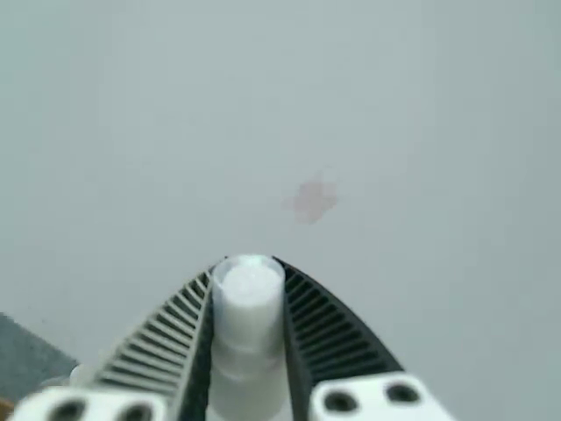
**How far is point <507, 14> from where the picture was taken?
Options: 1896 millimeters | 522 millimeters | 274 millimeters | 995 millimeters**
522 millimeters

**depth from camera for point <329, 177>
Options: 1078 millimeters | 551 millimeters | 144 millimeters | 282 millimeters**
551 millimeters

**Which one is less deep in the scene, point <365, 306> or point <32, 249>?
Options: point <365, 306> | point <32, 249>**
point <32, 249>

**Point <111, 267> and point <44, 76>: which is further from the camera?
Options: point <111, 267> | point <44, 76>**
point <111, 267>

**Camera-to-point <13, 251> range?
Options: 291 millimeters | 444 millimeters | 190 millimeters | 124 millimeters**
444 millimeters

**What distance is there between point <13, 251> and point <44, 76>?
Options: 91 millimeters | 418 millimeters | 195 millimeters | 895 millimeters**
195 millimeters

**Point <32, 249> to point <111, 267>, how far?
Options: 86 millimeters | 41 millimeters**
86 millimeters

